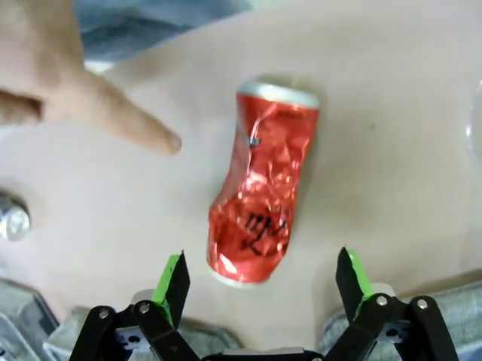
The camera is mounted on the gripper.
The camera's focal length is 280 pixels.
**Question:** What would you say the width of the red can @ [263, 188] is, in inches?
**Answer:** 1.7

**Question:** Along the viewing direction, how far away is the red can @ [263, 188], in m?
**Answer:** 0.156

